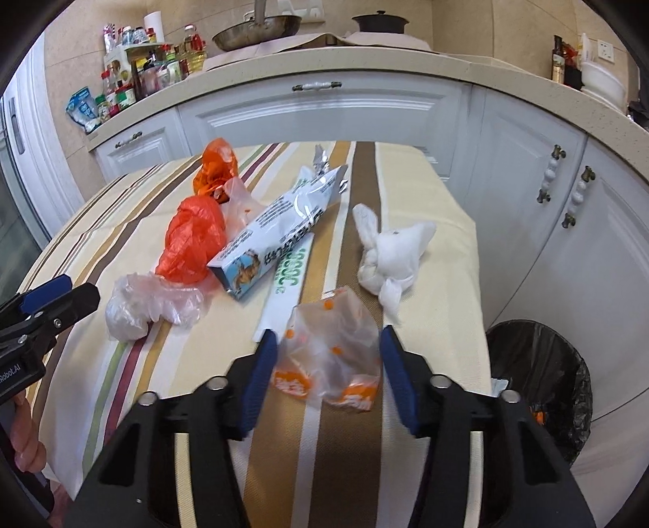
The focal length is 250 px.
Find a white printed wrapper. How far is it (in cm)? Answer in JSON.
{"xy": [271, 235], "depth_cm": 15.3}
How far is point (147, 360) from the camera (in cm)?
12.6
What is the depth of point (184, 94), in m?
0.45
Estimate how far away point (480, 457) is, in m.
0.08
